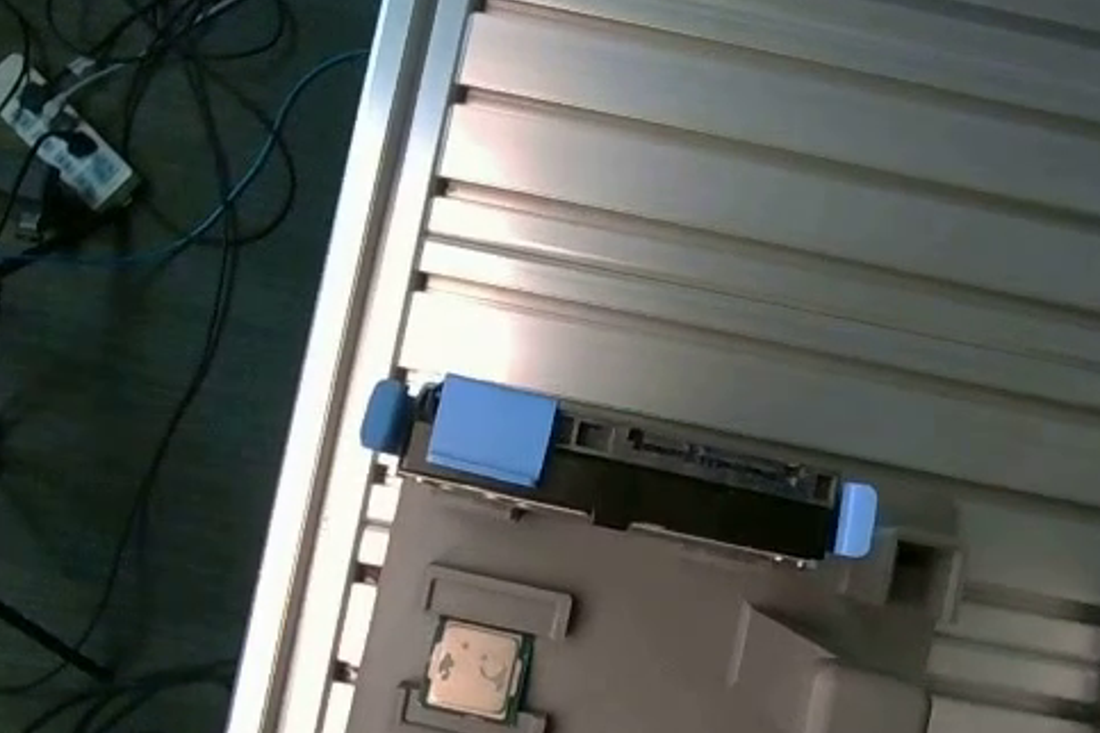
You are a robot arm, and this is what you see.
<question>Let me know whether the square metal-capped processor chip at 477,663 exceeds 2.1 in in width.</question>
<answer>No.</answer>
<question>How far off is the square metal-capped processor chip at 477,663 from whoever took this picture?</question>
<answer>Close to 34.2 cm.</answer>
